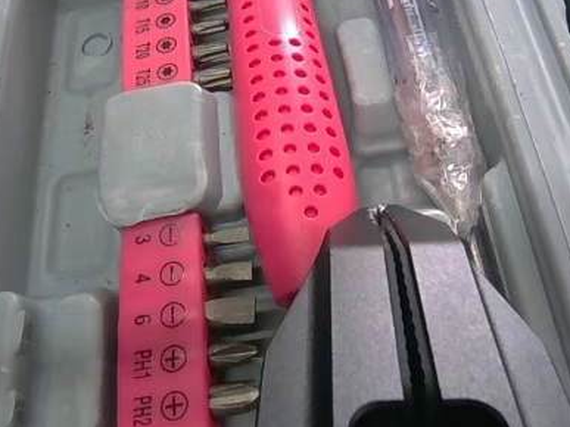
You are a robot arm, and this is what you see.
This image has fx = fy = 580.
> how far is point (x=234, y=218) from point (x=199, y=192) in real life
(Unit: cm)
1.0 cm or so.
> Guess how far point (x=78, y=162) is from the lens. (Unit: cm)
That's 13.8 cm.
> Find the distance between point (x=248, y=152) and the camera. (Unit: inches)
4.7 in from the camera.
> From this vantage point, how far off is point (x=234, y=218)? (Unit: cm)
That's 12.1 cm.
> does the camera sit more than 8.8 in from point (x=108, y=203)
no
